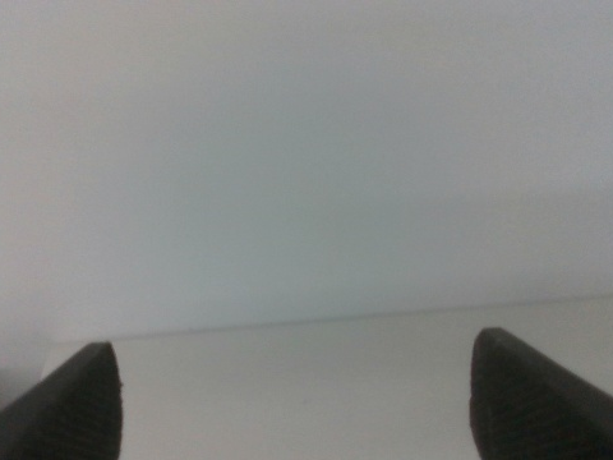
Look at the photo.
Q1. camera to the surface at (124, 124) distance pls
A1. 0.553m.

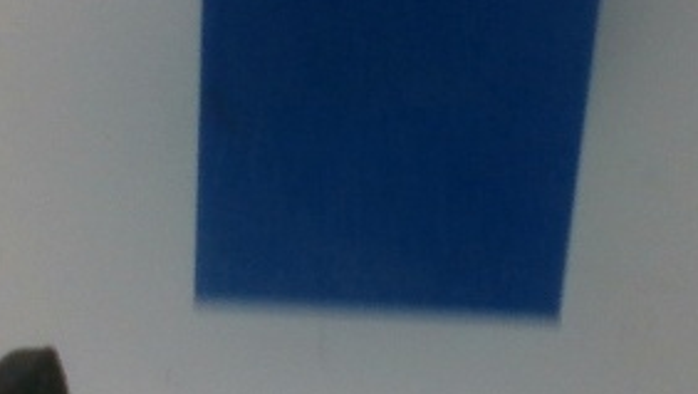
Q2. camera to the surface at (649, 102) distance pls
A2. 0.191m.

